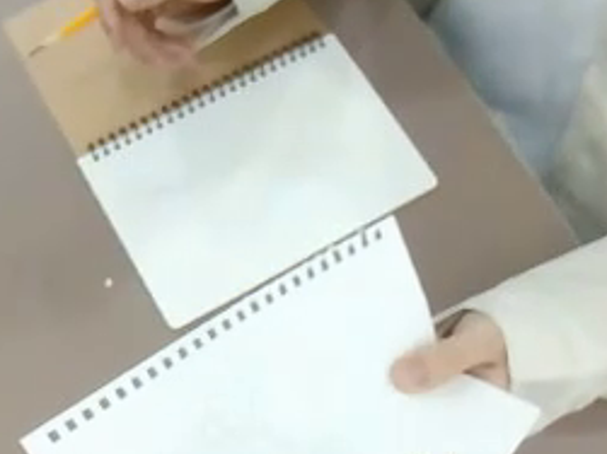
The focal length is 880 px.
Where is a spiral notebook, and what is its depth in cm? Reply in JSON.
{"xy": [233, 163], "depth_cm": 59.5}
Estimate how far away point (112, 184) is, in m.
0.592
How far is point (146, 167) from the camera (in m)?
0.595
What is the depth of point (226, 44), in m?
0.624
